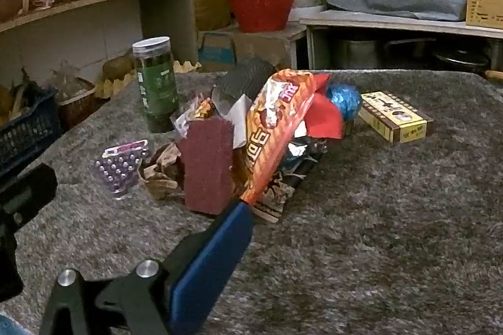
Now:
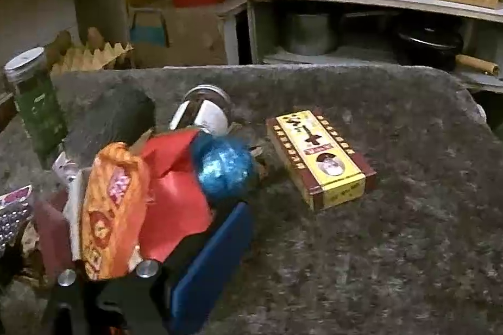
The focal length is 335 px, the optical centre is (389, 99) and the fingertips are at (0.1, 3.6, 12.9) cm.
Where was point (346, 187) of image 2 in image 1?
[414, 127]
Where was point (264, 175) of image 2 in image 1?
[356, 123]
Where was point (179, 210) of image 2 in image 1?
[324, 111]
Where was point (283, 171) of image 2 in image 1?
[367, 125]
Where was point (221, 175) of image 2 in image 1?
[344, 101]
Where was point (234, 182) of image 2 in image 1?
[351, 107]
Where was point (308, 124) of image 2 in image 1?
[382, 98]
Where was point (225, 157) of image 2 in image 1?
[345, 93]
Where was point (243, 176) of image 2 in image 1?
[356, 105]
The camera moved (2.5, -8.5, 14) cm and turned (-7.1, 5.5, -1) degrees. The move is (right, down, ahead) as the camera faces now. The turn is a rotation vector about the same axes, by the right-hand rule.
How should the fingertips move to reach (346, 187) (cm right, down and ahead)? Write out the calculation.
In image 1: (414, 127)
Lens distortion: small
With the camera's turn undone = (414, 127) rotated by (7.1, -5.5, 1) degrees = (382, 86)
Shift in y = 86 - 187 = -101 px
Pixels from centre = 86 - 99 = -13 px
Depth = (focal length · move down - pixels from centre · move ahead) / shift = (335 · (-8.5) - (-13) · 14) / (-101) = (-2847.5 - (-182)) / (-101) = -2665.5 / (-101) = 26.4 cm
Right of the camera ≈ -3.5 cm
Down from the camera ≈ 7.1 cm
Offset = (right, down, depth) - fingertips = (-3.5, 7.1, 26.4) - (0.1, 3.6, 12.9) = (-3.6, 3.5, 13.5) cm
Would closing now pinch that exact spot? no
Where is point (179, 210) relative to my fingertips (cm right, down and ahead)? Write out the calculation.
In image 1: (324, 111)
Lens distortion: too large to triangulate
Depth ≈ 14.2 cm
Right of the camera ≈ -10.9 cm
Down from the camera ≈ 5.8 cm
Offset = (right, down, depth) - fingertips = (-10.9, 5.8, 14.2) - (0.1, 3.6, 12.9) = (-11.0, 2.2, 1.3) cm
Would closing now pinch that exact spot? no
